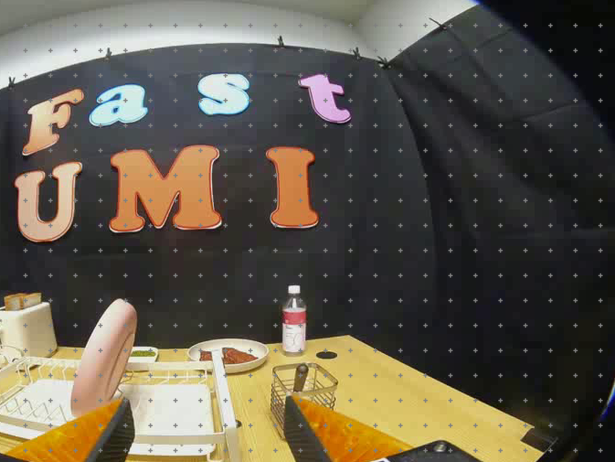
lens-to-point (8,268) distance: 610 millimetres
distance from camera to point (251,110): 938 millimetres
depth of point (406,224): 1007 millimetres
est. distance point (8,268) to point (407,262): 1368 millimetres
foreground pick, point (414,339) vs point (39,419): point (39,419)
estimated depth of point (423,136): 1012 millimetres
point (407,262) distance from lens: 994 millimetres
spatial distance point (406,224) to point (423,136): 390 millimetres
